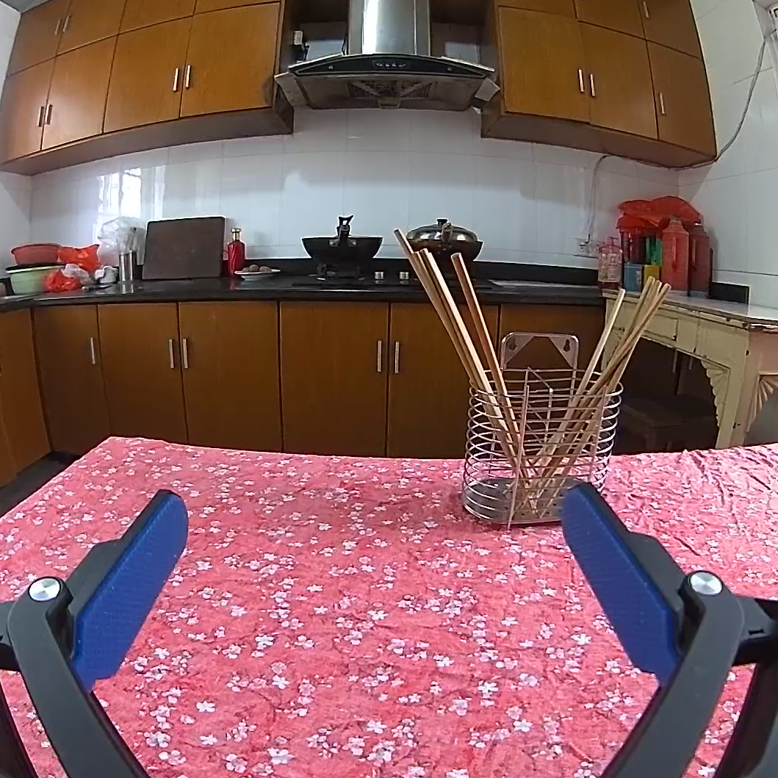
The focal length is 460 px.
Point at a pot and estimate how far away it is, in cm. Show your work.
Pixel: (441, 239)
Edge pixels: (421, 227), (474, 259)
Apparent size = √((474 − 421)² + (259 − 227)²) = 62 px
Physical size ≈ 23.7 cm
Distance from the camera = focal length × physical size / apparent size = 460 × 23.7 / 62 = 175.8 cm
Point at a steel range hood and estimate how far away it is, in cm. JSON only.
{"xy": [387, 67], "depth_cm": 142.2}
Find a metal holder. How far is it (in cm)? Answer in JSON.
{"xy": [518, 472], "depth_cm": 37.9}
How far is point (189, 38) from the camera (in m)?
1.44
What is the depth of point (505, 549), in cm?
35.0
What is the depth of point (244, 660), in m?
0.22
